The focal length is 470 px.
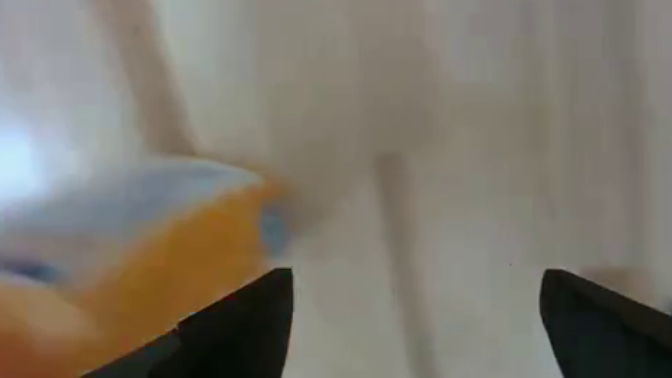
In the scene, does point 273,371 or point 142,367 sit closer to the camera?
point 142,367

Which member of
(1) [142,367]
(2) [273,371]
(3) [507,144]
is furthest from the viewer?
(3) [507,144]

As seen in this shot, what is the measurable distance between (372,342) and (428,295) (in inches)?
1.81

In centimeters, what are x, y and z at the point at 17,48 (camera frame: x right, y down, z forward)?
(-17.0, -7.5, 26.6)

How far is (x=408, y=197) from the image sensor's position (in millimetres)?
247

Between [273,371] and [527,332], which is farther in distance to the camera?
[527,332]

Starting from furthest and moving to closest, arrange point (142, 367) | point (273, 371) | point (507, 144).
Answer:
point (507, 144), point (273, 371), point (142, 367)

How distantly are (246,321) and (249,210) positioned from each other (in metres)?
0.170

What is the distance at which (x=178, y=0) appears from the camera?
244 millimetres

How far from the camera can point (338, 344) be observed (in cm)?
27.6

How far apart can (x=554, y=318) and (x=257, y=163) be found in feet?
0.619

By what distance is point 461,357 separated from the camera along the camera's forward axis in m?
0.264

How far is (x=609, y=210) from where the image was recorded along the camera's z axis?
0.750 ft

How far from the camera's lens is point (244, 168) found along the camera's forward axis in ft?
0.850

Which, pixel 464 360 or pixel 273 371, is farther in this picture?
pixel 464 360

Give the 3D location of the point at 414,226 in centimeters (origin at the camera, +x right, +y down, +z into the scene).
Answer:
(4.3, 2.0, 25.0)

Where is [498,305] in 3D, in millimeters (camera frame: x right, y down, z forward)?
(92, 66, 252)

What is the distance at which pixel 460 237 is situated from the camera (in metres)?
0.247

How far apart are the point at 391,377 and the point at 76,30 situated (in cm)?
26.0

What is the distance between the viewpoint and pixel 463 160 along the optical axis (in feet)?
0.775

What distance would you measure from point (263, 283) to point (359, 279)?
17.4cm

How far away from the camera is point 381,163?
0.245 meters

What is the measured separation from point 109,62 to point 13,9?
5.7 cm
